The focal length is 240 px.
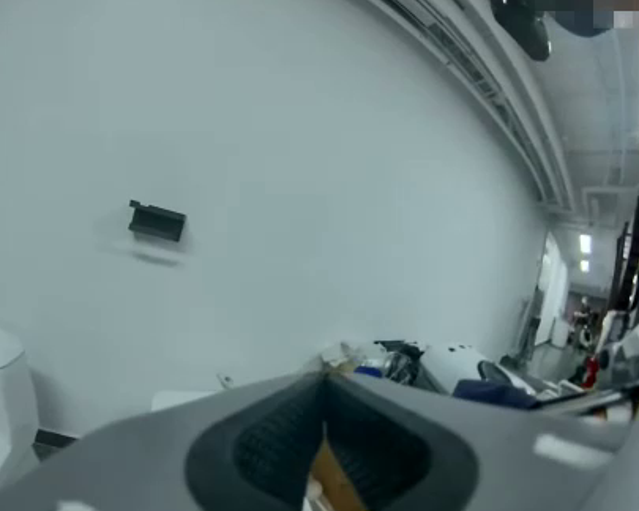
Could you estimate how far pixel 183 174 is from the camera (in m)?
0.747

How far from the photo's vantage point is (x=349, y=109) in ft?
3.337

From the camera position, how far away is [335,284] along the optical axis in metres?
1.104

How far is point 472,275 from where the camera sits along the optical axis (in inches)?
68.74

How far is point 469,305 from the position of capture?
70.99 inches

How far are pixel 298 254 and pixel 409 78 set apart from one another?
1.262 metres

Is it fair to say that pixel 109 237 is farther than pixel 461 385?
Yes

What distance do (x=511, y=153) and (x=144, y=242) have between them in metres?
3.139

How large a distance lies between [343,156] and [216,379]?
3.706 ft

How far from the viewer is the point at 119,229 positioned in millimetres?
672

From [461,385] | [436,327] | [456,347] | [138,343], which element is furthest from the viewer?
[436,327]

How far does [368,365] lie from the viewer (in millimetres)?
987

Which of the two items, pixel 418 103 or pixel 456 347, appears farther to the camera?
pixel 418 103

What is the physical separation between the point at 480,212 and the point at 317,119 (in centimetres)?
154.1

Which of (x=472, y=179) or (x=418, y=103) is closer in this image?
(x=418, y=103)

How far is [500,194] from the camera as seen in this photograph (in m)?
1.899

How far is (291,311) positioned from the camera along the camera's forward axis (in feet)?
3.338

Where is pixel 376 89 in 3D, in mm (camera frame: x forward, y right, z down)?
(1076, 294, -873)

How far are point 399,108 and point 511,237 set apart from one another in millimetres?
2010

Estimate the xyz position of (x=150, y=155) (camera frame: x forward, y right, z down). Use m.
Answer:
(0.684, -0.580, -0.345)

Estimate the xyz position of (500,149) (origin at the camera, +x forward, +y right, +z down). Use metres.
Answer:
(1.860, 1.759, -1.044)

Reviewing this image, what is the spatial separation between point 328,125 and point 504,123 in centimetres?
180.4

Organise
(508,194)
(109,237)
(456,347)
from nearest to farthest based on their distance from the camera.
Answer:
(109,237), (456,347), (508,194)
